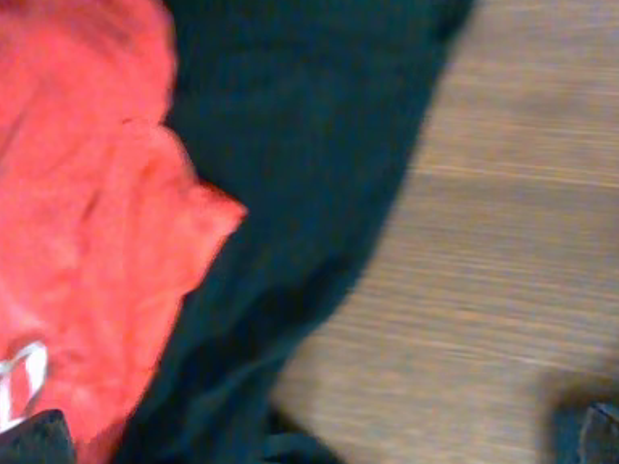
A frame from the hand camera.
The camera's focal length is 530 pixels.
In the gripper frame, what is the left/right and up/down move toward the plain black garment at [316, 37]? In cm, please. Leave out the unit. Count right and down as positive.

(-0.8, -5.0)

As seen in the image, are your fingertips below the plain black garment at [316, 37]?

yes

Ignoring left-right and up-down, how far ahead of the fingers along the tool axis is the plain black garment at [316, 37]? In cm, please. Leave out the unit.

25.9

